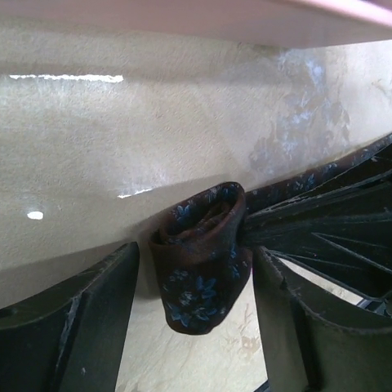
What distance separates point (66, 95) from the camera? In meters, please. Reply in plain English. 0.13 m from the camera.
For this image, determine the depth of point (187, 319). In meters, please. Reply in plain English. Depth: 0.14 m.
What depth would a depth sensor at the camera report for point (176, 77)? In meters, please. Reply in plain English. It's 0.15 m away.
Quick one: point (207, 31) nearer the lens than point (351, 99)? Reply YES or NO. YES
